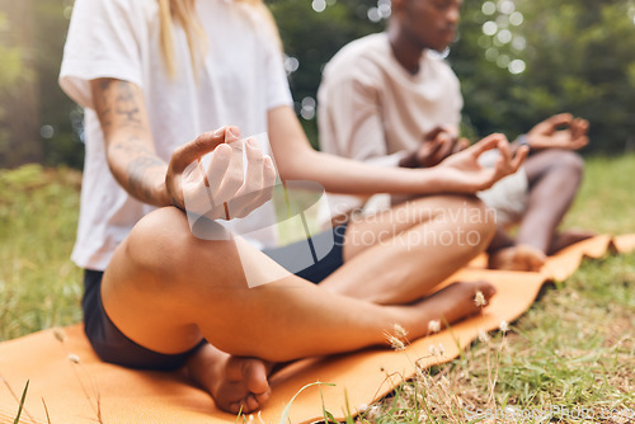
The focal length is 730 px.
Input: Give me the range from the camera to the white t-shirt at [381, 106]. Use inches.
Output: The white t-shirt at [381, 106] sits about 72.9 in away.
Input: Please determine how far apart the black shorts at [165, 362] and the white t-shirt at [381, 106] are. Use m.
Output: roughly 0.980 m
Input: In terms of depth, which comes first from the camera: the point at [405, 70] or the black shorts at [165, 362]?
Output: Closer: the black shorts at [165, 362]
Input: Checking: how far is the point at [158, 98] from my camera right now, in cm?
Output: It's 117.0 cm away.
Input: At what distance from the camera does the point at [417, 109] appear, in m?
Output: Its depth is about 1.903 m.
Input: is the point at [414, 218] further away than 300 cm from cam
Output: Nope
